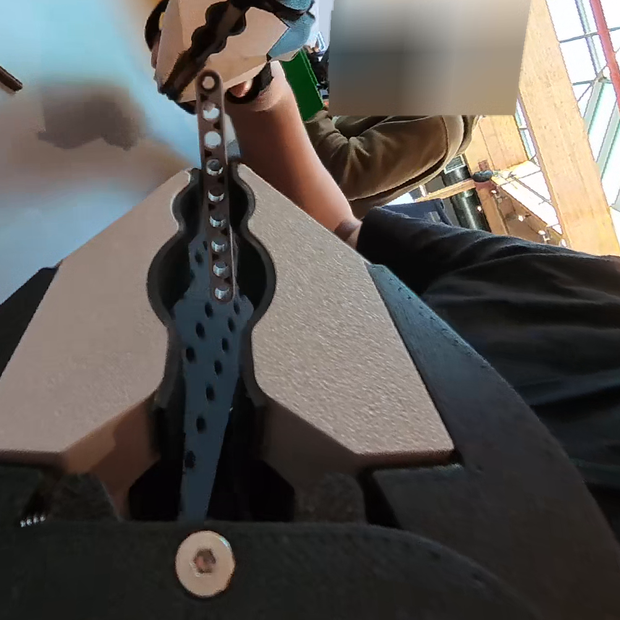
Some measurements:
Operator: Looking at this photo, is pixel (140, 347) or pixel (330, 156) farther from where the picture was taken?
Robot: Pixel (330, 156), by depth.
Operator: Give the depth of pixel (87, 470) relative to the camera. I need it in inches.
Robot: Maybe 2.6 inches.
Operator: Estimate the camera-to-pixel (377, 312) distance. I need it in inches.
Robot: Somewhere near 3.5 inches.
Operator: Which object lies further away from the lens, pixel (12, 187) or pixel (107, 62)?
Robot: The farther one is pixel (107, 62).
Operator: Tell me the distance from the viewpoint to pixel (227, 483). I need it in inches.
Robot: The depth is 11.7 inches.
